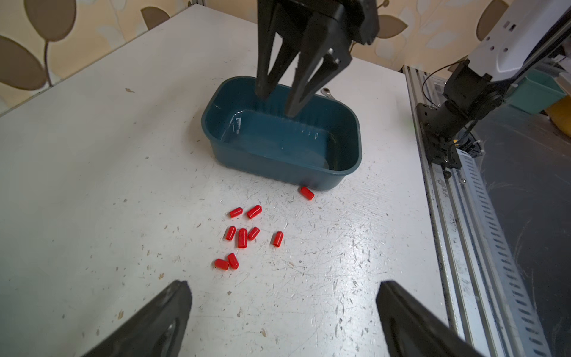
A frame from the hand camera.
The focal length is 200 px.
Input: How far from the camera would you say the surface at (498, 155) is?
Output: I'd estimate 46.9 cm.
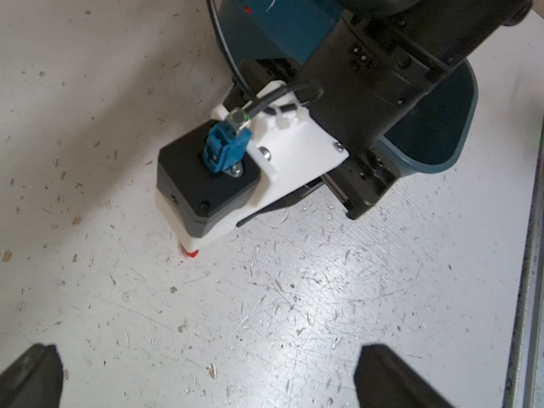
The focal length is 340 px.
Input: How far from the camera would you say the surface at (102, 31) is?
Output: I'd estimate 25.8 cm.
